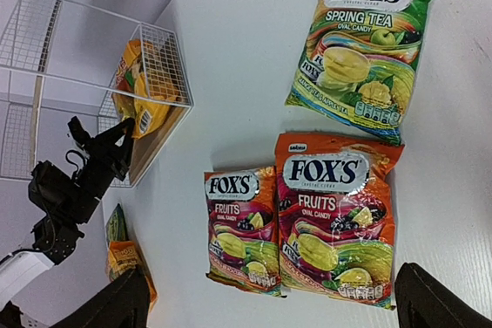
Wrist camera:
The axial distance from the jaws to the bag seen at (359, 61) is 198 mm.
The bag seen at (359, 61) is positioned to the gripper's right.
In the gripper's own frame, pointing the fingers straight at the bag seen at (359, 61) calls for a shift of 81 mm to the right and 34 mm up.
